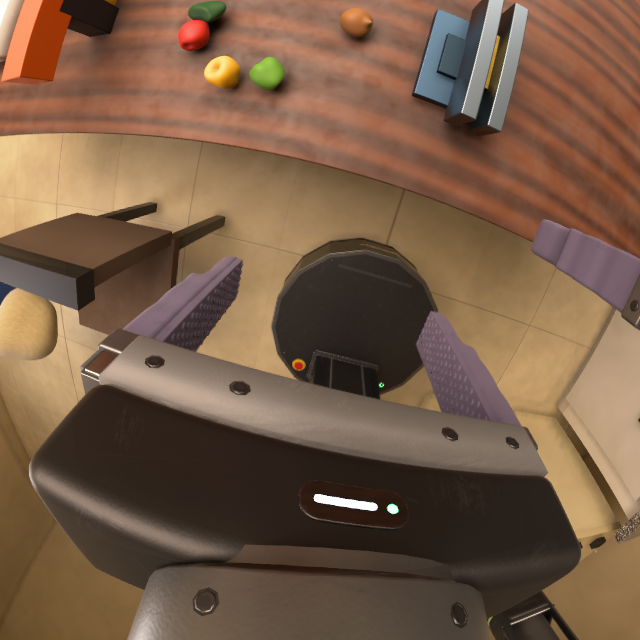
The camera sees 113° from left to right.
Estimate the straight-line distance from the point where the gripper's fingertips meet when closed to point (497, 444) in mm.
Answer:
127

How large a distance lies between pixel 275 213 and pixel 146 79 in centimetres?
86.4

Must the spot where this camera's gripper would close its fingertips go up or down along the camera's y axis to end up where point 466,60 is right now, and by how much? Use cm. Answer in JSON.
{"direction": "up", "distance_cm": 30.2}

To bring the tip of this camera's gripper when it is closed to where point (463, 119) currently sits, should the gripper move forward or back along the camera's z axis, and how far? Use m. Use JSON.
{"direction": "forward", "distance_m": 0.114}

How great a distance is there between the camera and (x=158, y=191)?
116.9 cm

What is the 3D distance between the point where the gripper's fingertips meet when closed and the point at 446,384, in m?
0.078

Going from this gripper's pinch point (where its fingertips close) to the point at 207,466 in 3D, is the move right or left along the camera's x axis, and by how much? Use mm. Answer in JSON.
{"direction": "left", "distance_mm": 26}

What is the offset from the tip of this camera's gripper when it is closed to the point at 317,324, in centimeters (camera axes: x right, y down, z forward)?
(-1.6, 2.5, 92.7)

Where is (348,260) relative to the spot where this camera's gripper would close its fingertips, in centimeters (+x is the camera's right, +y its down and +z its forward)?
(8.2, -17.7, 82.4)

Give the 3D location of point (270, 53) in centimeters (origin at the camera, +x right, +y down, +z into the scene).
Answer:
(-6.6, -35.4, 32.8)

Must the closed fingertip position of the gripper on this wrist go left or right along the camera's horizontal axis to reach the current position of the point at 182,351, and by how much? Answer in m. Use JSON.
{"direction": "left", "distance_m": 0.041}

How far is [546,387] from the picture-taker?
1483 millimetres

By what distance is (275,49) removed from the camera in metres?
0.325

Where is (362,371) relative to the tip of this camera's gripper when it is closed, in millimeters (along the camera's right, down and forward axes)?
(140, 189, 934)

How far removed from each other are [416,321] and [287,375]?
27.52 inches

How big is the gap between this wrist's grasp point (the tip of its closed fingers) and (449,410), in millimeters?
88

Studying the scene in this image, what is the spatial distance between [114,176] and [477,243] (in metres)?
1.576

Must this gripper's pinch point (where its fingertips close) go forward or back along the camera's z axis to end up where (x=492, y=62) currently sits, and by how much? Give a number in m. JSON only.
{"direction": "forward", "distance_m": 0.078}

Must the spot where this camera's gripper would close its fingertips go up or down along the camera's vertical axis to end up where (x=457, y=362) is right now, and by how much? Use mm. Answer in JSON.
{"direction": "down", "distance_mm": 28}

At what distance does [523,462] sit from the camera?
6.6cm
